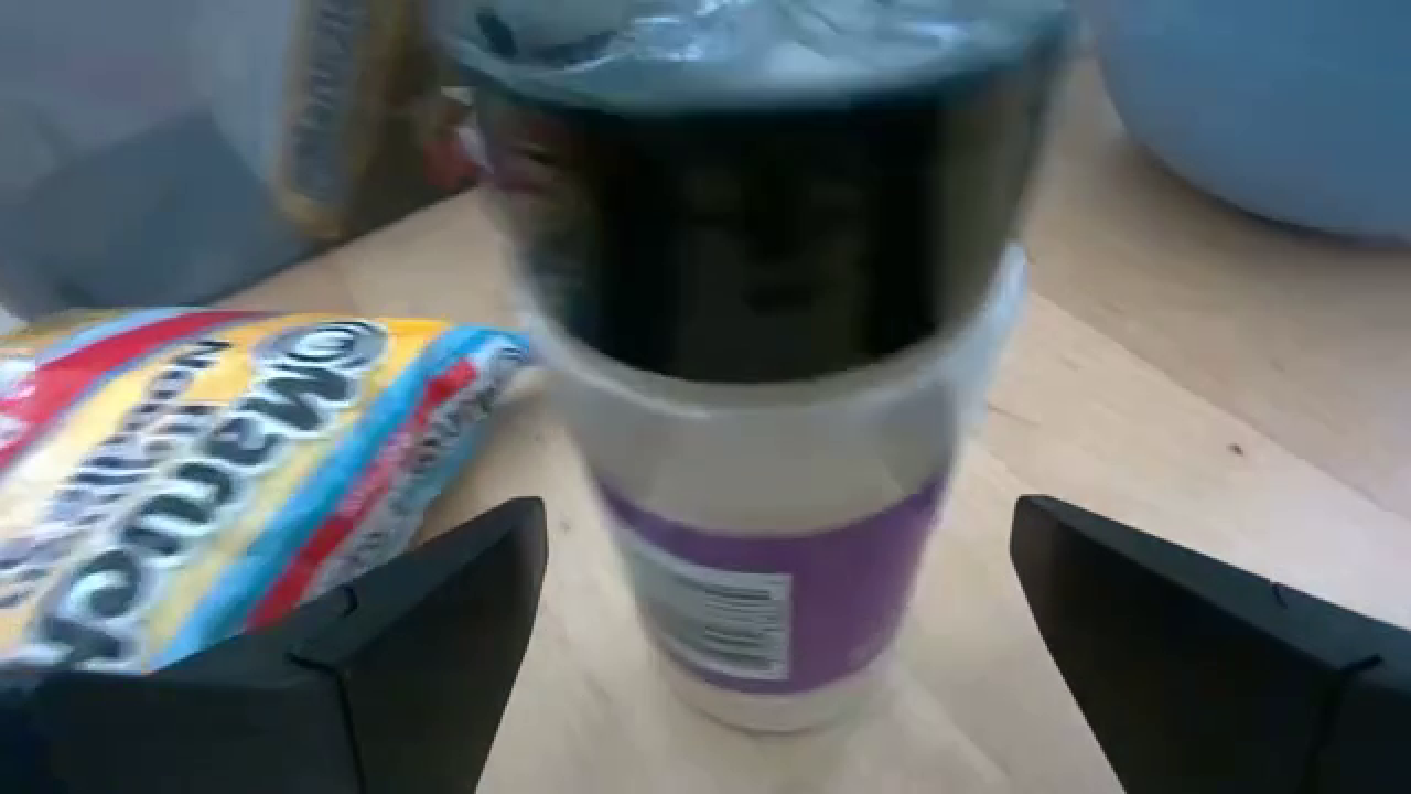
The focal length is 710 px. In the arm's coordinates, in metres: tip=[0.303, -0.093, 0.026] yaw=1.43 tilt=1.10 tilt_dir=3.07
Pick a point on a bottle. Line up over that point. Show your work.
Bottle: at (770, 607)
Going straight down, the gripper lands at: (786, 613)
Gap right in the image ~ -0.001 m
Gap up in the image ~ -0.023 m
Image right, in the arm's axes = (cos(yaw), sin(yaw)) = (cos(1.43), sin(1.43)) = (0.140, 0.990)
Image up, in the arm's axes = (-sin(yaw), cos(yaw)) = (-0.990, 0.140)
Move = gap right * image right + gap up * image up = -0.001 * (0.140, 0.990) + (-0.023) * (-0.990, 0.140) = (0.023, -0.004) m
New position = tip + move = (0.303, -0.093) + (0.023, -0.004) = (0.326, -0.097) m
Distance to move = sqrt(0.023**2 + (-0.004)**2) = 0.023 m
Lined up before the move (within 0.02 m)? 0.023 >= 0.02, so no
